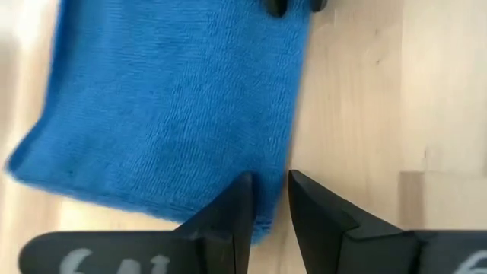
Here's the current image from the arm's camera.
Based on this wrist cam shot, is the blue towel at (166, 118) left of where the TCP is now?
(A) Yes
(B) No
(A) Yes
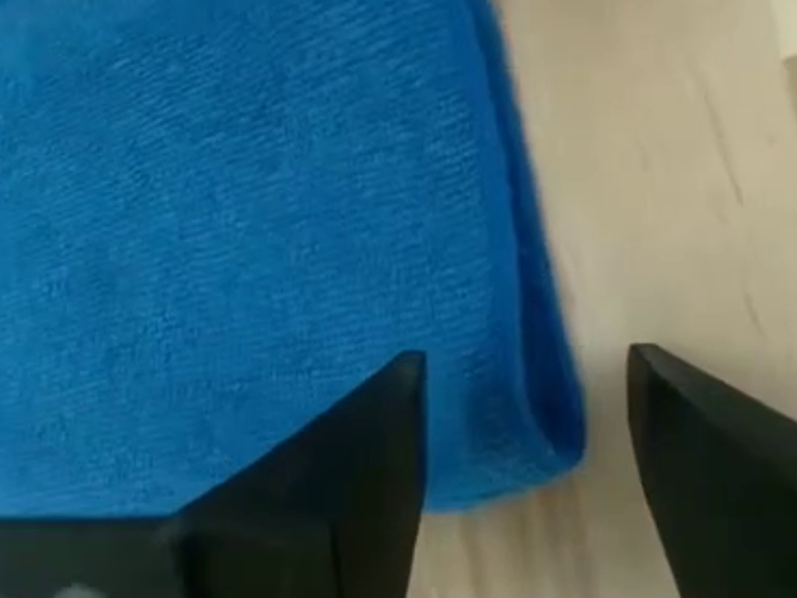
Based on this wrist cam shot, is the blue towel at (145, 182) left of where the TCP is now?
(A) No
(B) Yes
(B) Yes
